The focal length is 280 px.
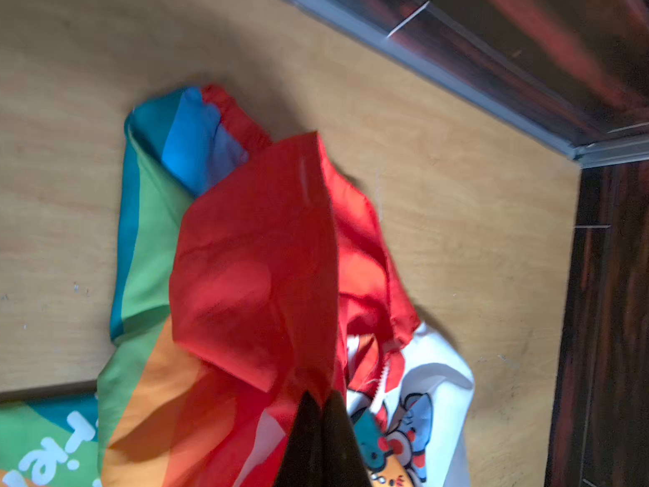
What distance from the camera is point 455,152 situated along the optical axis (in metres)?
0.372

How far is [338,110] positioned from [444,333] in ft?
0.966

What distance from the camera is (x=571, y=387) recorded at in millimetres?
561

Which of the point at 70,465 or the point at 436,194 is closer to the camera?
the point at 70,465

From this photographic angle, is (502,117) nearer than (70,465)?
No

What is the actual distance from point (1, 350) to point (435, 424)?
0.379 m

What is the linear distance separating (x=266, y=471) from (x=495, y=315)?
1.312 feet

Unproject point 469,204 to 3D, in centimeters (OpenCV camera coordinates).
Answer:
(19.9, -5.0, 39.1)

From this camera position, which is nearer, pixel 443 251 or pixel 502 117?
pixel 443 251

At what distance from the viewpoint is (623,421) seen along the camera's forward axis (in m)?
0.497

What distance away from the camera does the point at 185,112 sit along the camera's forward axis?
0.203 m

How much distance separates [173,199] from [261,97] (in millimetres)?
117

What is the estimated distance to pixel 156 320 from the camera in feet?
0.625

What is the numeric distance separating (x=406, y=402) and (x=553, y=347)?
0.407 metres

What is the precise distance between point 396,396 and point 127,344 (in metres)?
0.248

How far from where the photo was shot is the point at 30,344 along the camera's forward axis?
182 millimetres

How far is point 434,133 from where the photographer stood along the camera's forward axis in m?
0.353

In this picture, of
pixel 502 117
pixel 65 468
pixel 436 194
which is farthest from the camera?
pixel 502 117

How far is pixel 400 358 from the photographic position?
0.276 meters

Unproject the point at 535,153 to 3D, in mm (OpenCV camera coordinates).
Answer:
(342, -137, 465)

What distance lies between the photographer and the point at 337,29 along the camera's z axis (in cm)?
28.5

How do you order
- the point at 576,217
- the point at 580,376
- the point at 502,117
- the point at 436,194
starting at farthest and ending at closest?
the point at 576,217 → the point at 580,376 → the point at 502,117 → the point at 436,194

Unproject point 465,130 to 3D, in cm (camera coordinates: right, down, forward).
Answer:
(18.7, -14.1, 38.1)
